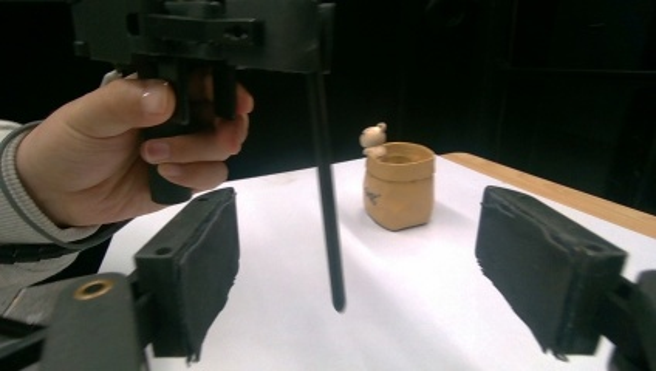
Between pixel 491,248 and pixel 376,115, the more distant from the lens is pixel 376,115.
The estimated depth of pixel 571,22 from the camera is 1.1 m.
Pixel 492,132 appears at a camera distance of 1.4 m.
A string stretched from pixel 491,248 to pixel 641,223 would measure 0.4 m.
The depth of pixel 348,141 is 1.2 m.
Measured from the camera, the farther of pixel 641,223 and pixel 415,93 is pixel 415,93.
